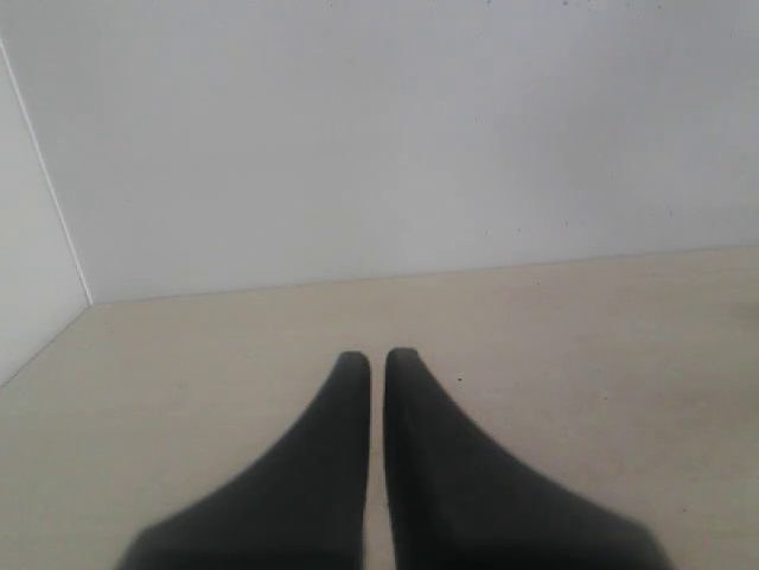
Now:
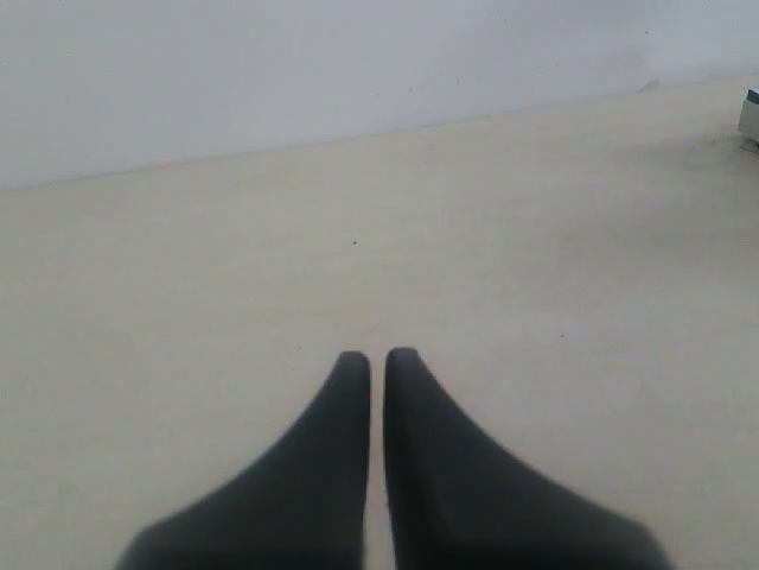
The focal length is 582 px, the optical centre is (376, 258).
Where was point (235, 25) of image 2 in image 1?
[361, 172]
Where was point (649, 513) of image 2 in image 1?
out of view
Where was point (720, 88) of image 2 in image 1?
out of view
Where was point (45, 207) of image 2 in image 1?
[177, 320]
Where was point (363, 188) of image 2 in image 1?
[469, 329]
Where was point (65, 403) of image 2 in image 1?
hidden
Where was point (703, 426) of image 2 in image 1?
out of view
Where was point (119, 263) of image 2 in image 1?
[237, 383]
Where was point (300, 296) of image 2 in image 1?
hidden
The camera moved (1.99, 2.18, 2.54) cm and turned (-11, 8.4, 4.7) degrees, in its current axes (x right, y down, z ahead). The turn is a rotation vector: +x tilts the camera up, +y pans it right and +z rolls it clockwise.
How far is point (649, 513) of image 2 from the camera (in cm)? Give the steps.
In image 1: out of view, so can't triangulate
Depth by eye ≈ 25.5 cm
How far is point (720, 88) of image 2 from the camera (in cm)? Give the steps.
In image 1: out of view, so can't triangulate
Depth by eye ≈ 63.1 cm
